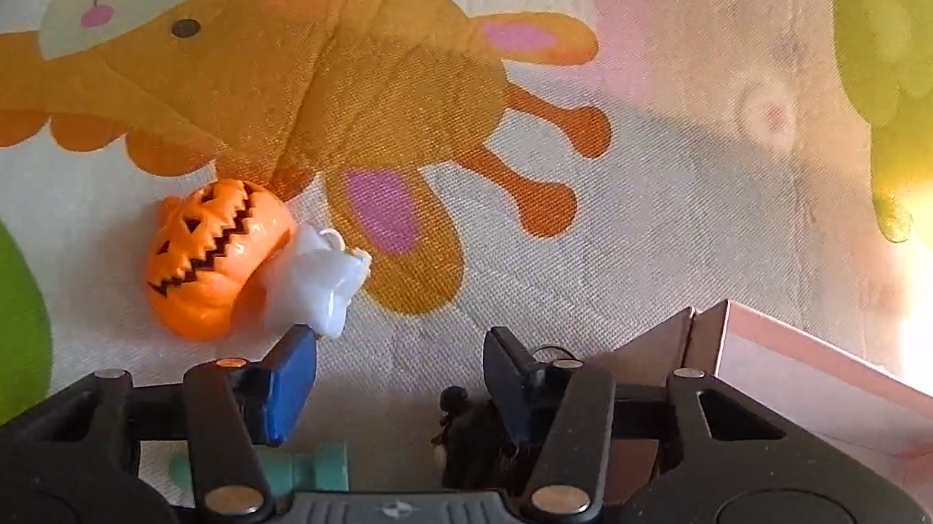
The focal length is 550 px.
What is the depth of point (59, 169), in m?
0.198
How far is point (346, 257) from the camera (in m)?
0.172
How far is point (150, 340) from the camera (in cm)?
17.4
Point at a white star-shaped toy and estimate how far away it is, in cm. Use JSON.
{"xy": [320, 288], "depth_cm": 16.6}
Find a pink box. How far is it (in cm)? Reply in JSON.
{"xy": [836, 373], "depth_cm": 12.8}
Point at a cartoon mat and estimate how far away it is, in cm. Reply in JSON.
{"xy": [465, 17], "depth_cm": 27.0}
